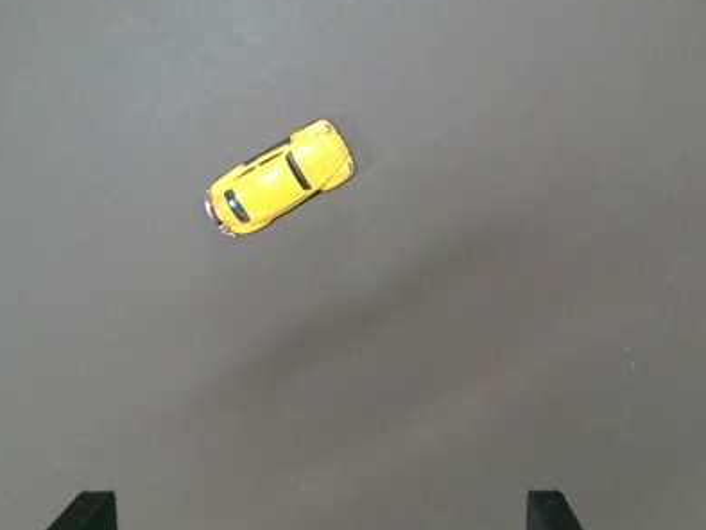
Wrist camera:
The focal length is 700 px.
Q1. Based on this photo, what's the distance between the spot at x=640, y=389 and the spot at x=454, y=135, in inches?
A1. 10.4 inches

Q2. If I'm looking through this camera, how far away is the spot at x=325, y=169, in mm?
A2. 491 millimetres

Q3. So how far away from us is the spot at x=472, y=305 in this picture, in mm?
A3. 546 millimetres

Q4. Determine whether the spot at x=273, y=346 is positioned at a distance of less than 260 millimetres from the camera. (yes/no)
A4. no

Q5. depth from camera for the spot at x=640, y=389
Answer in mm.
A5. 570 millimetres

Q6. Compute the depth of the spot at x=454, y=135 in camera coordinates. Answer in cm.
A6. 51.3 centimetres

